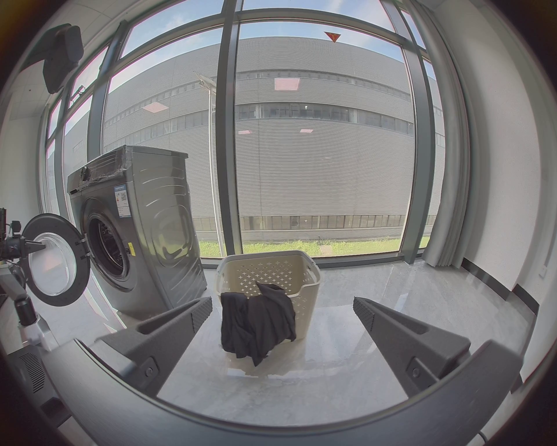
The point at (208, 341) lies at roughly 56 centimeters from the camera.
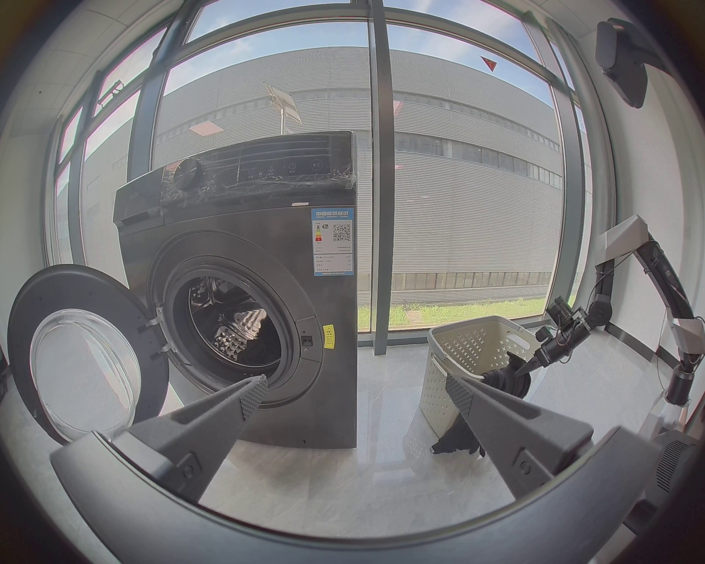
The point at (401, 241) lies at roughly 98 centimeters from the camera.
